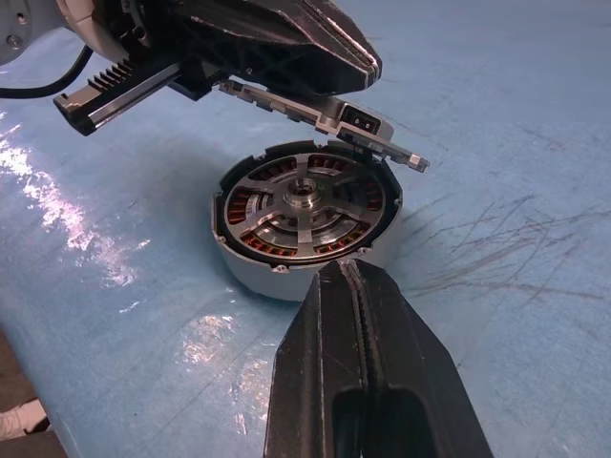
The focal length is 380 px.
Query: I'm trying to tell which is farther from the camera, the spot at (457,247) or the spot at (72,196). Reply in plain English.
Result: The spot at (72,196) is further away.
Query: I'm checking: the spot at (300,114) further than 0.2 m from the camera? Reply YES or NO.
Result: NO
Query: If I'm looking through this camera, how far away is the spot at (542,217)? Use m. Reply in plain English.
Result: Its depth is about 0.204 m.
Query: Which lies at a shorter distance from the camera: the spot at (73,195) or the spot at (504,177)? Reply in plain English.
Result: It looks like the spot at (504,177) is nearer.
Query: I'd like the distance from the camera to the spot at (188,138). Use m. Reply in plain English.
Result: The camera is 0.298 m from the spot at (188,138).
